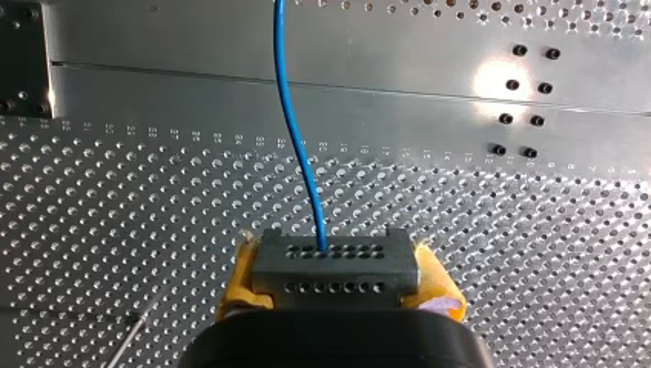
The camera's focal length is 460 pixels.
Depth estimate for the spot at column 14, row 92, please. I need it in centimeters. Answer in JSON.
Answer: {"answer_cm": 41.8}
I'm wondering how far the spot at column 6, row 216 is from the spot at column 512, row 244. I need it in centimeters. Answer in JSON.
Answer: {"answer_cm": 50.7}
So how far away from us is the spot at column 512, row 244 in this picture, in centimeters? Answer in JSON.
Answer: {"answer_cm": 47.4}
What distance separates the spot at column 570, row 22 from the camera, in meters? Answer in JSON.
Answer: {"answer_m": 0.406}
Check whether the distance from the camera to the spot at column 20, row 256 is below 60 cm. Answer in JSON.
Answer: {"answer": true}
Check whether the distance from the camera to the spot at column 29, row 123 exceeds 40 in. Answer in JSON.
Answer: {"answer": false}
